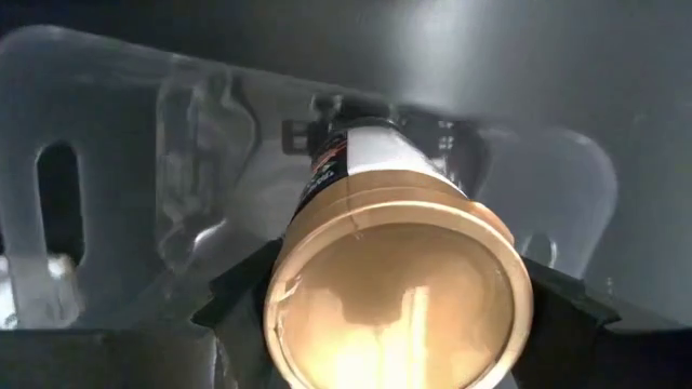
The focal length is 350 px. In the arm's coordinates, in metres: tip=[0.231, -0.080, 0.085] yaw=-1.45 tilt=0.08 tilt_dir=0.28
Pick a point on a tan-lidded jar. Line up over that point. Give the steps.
Tan-lidded jar: pixel (395, 297)
Where the gripper would land: (383, 255)
Error right in the image ≈ 0.000 m
Error up in the image ≈ 0.003 m
Image right, in the arm's axes = (cos(yaw), sin(yaw)) = (cos(-1.45), sin(-1.45)) = (0.121, -0.993)
Image up, in the arm's axes = (-sin(yaw), cos(yaw)) = (0.993, 0.121)
Move = error right × image right + error up × image up = 0.000 × (0.121, -0.993) + 0.003 × (0.993, 0.121) = (0.003, 0.000) m
Goal = tip + move = (0.231, -0.080) + (0.003, 0.000) = (0.234, -0.080) m
Distance to move = √(0.003² + 0.000²) = 0.003 m
Lined up before the move (within 0.02 m)? 0.003 < 0.02, so yes
